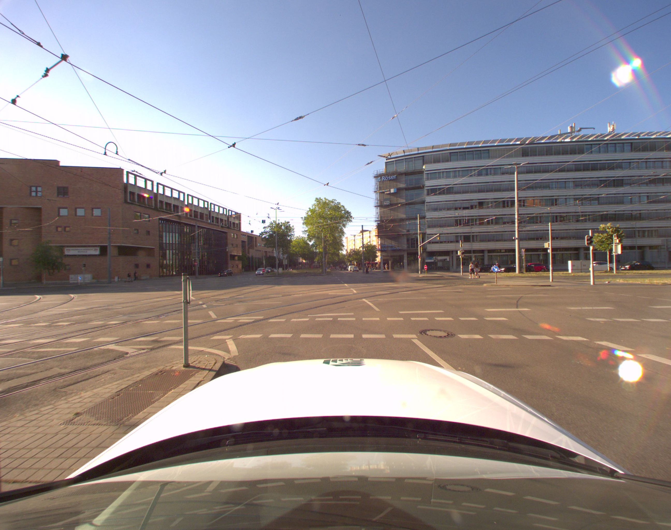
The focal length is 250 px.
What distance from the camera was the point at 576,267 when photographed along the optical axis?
103 ft

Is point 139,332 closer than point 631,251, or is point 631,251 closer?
point 139,332

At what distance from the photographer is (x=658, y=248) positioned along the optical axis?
44295mm

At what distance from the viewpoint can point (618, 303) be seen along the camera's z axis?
954 centimetres

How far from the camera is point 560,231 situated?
4825 cm

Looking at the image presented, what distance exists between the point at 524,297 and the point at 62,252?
59330 millimetres

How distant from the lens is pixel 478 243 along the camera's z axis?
4953 cm

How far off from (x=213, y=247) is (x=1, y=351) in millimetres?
66188

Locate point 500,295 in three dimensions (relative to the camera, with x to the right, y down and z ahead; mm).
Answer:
(7710, 1527, 12085)

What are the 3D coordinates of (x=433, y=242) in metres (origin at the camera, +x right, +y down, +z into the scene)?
(18.97, -4.29, 51.14)

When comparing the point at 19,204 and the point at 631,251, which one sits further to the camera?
the point at 631,251

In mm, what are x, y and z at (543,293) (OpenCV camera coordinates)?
(10335, 1502, 12749)

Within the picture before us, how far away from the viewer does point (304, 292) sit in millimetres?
16222

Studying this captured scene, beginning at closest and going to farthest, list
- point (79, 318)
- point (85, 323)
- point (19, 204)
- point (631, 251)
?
point (85, 323) → point (79, 318) → point (19, 204) → point (631, 251)

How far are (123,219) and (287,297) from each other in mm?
49817

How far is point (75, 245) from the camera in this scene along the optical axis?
44.0 m

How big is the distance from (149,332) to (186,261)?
196ft

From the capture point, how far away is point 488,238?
4941cm

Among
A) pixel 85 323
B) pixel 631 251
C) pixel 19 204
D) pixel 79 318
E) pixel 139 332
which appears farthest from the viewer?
pixel 631 251

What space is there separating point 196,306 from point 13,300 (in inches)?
562

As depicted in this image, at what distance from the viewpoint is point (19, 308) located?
38.1ft

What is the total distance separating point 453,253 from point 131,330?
52.8m

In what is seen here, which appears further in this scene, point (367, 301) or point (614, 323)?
point (367, 301)
